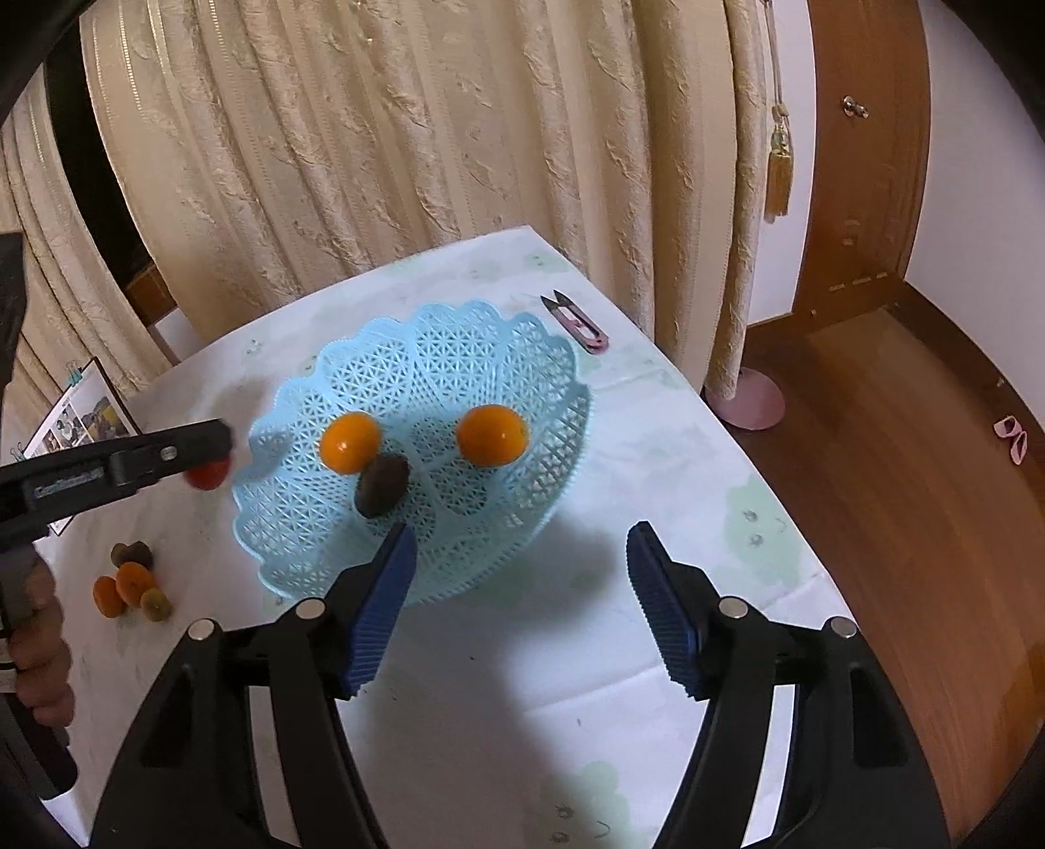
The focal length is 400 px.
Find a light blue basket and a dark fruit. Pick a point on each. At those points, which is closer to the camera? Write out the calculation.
Light blue basket: at (418, 373), depth ≈ 28.6 cm
Dark fruit: at (386, 475), depth ≈ 21.5 cm
Depths: 21.5 < 28.6
Closer: dark fruit
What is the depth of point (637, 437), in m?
0.24
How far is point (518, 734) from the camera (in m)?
0.14
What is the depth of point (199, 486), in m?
0.14
